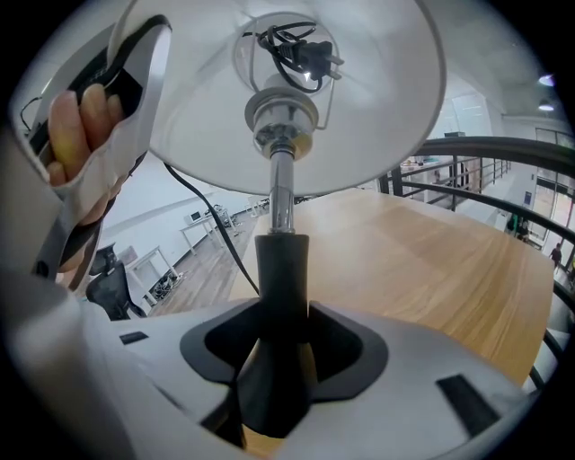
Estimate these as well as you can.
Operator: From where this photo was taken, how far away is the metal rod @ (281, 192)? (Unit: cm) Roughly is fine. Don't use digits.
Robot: eight centimetres
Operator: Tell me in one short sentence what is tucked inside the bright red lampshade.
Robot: The lampshade is white, not red, and a black power plug and cord are tucked inside it.
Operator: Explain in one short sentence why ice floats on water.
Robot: Ice floats because it is less dense than liquid water.
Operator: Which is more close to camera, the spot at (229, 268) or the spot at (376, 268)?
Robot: the spot at (376, 268)
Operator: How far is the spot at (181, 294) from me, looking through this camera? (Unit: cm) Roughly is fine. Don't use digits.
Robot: one hundred sixty-one centimetres
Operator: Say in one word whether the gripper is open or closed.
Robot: Closed
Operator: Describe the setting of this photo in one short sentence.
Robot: It is a bright indoor office-like space with a light wooden table beside a dark railing.
